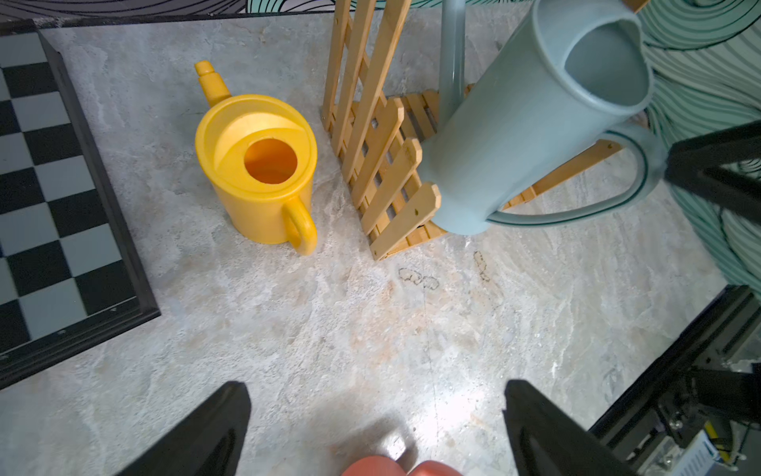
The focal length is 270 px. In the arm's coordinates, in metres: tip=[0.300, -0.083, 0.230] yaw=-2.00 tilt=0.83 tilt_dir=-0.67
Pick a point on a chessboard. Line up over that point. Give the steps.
Chessboard: pixel (72, 278)
Going straight down, the gripper lands at: (326, 357)
Offset right in the picture ≈ -0.224 m
Offset up in the picture ≈ 0.065 m
Picture right, in the arm's axes = (cos(yaw), sin(yaw)) = (cos(-2.00), sin(-2.00)) = (-0.416, -0.909)
Picture up, in the arm's axes = (-sin(yaw), cos(yaw)) = (0.909, -0.416)
Move = offset right · picture right + offset up · picture up = -0.224 · (-0.416, -0.909) + 0.065 · (0.909, -0.416) = (0.152, 0.177) m
New position = tip + move = (0.300, -0.083) + (0.152, 0.177) = (0.452, 0.094) m
Distance to move = √(0.152² + 0.177²) = 0.233 m
Lined up before moving (within 0.02 m)? 0.233 ≥ 0.02, so no
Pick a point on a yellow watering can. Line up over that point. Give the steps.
Yellow watering can: pixel (255, 137)
Going straight down, the gripper lands at: (326, 357)
Offset right in the picture ≈ -0.078 m
Offset up in the picture ≈ 0.166 m
Picture right, in the arm's axes = (cos(yaw), sin(yaw)) = (cos(-2.00), sin(-2.00)) = (-0.416, -0.909)
Picture up, in the arm's axes = (-sin(yaw), cos(yaw)) = (0.909, -0.416)
Move = offset right · picture right + offset up · picture up = -0.078 · (-0.416, -0.909) + 0.166 · (0.909, -0.416) = (0.183, 0.002) m
New position = tip + move = (0.300, -0.083) + (0.183, 0.002) = (0.483, -0.081) m
Distance to move = √(0.183² + 0.002²) = 0.183 m
Lined up before moving (within 0.02 m)? 0.183 ≥ 0.02, so no
